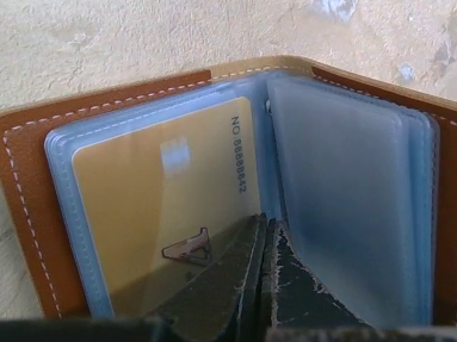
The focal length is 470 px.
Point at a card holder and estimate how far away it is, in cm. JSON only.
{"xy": [19, 130], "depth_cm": 10.1}
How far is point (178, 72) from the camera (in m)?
0.13
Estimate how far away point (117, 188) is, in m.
0.11
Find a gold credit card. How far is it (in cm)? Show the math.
Position in the image: (168, 188)
Opposite edges: (92, 237), (256, 185)
Span in pixels = √((256 - 92)² + (237 - 185)²) = 172 px
True span ≈ 4.9 cm
Distance = focal length × true span / span in pixels = 470 × 4.9 / 172 = 13.4 cm
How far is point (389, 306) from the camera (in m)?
0.12
